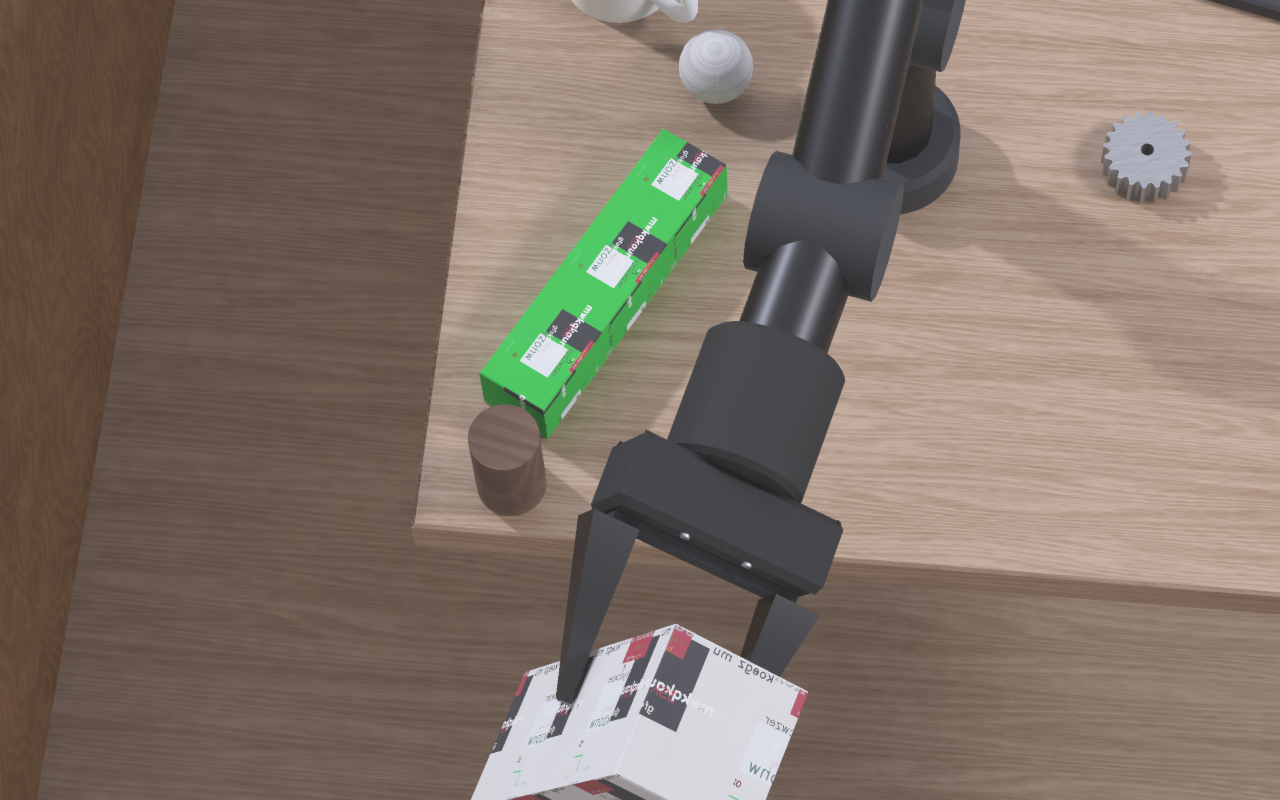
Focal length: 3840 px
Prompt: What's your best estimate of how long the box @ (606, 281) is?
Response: about 0.19 m

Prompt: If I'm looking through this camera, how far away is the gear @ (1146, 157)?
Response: about 2.18 m

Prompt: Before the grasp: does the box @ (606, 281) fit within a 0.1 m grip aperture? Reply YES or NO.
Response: YES

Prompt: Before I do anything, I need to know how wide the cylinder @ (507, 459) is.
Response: about 0.04 m

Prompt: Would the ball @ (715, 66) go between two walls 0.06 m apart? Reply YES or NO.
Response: YES

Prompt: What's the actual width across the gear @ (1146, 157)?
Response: about 0.05 m

